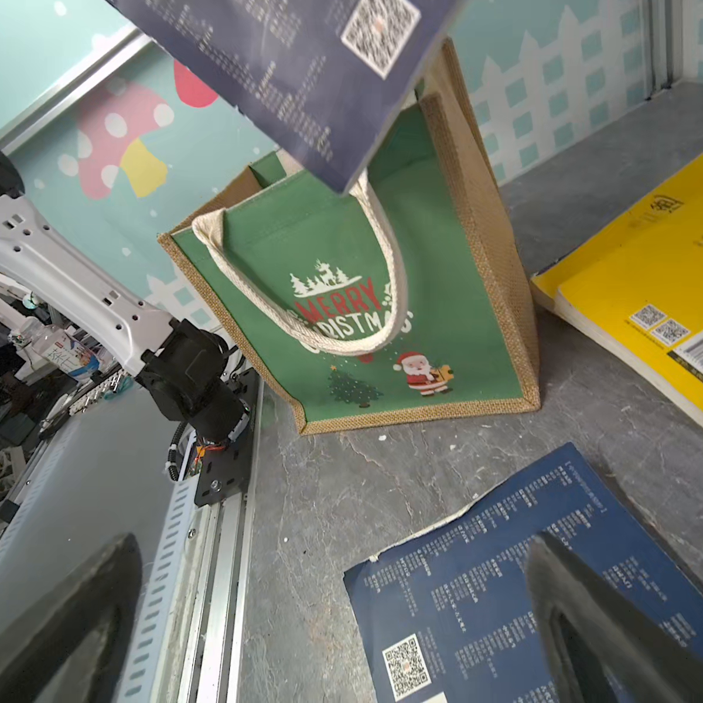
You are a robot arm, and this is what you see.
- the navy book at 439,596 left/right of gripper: Right.
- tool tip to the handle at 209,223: 260 mm.
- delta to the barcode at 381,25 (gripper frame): Right by 16 mm, up by 120 mm, forward by 117 mm.
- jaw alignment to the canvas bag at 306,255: Left by 23 mm, up by 9 mm.
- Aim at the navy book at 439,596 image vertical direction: Down.
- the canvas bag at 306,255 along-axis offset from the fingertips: 228 mm.
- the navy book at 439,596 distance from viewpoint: 255 mm.
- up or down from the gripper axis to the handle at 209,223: Up.
